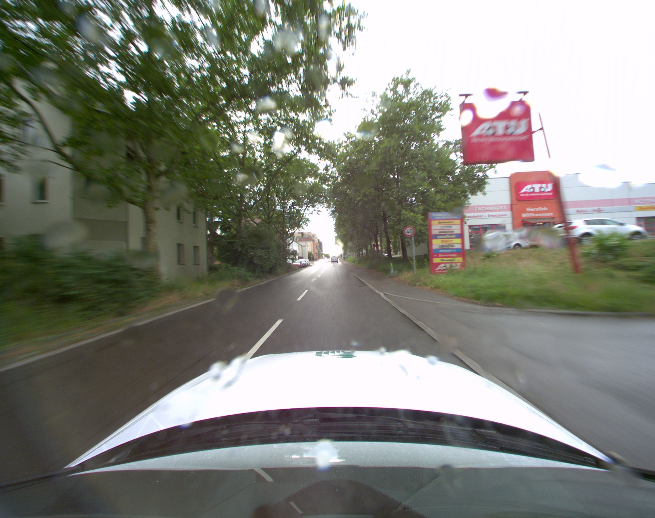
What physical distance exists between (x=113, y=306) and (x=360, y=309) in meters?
6.36

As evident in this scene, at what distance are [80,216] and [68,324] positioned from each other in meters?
10.1

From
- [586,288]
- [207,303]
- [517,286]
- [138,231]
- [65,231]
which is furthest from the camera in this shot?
[138,231]

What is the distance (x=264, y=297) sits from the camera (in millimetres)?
10015

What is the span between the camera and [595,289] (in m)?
6.36

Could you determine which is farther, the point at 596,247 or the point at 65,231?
the point at 65,231

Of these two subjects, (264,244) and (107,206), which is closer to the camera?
(107,206)

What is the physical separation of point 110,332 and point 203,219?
18.8m

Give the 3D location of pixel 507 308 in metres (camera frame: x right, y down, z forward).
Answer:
(4.61, 1.31, 6.44)

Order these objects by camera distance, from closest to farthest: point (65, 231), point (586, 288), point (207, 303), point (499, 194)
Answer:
point (586, 288) → point (207, 303) → point (65, 231) → point (499, 194)

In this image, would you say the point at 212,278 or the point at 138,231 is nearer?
the point at 212,278

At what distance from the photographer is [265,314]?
22.7 feet

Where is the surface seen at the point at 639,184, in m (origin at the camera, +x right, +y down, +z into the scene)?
(32.54, -7.65, 25.91)

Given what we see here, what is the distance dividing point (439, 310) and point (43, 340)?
8459 millimetres

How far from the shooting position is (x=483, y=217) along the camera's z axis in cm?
2595

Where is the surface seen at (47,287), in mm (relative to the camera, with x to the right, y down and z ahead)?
(-5973, 617, 5152)

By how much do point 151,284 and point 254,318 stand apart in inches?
138

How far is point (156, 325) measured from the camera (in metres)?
5.89

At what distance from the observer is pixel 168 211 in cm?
1205

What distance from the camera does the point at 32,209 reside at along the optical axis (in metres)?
12.3

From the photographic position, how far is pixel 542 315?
19.1 feet

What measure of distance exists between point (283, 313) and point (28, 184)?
15.8 metres

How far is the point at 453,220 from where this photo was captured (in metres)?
13.8
